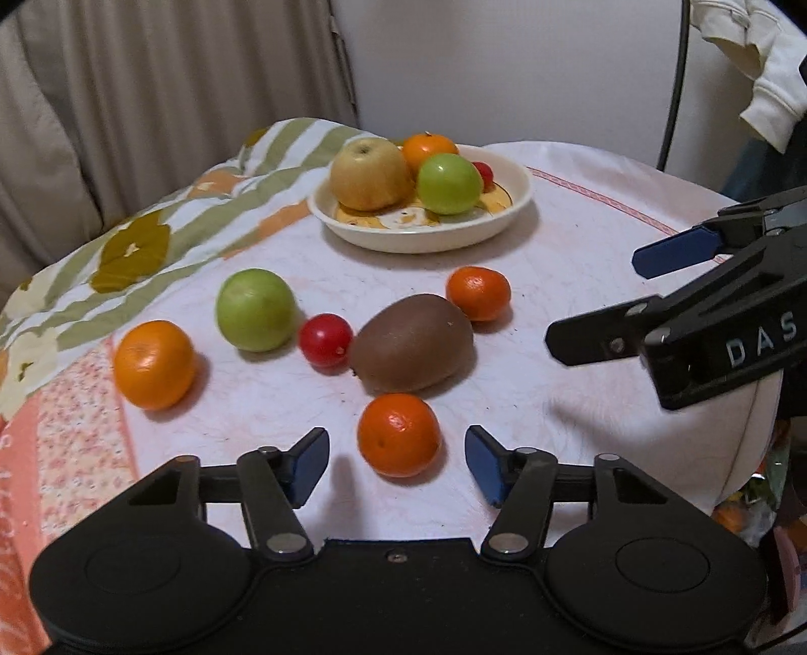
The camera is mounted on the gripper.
The real width of the brown kiwi is roughly 6 cm.
Of the pair the yellowish apple @ x=371, y=178 and the brown kiwi, the one farther out is the yellowish apple.
The straight-line distance between the yellowish apple @ x=371, y=178 and the white bowl @ x=511, y=176 is 13 cm.
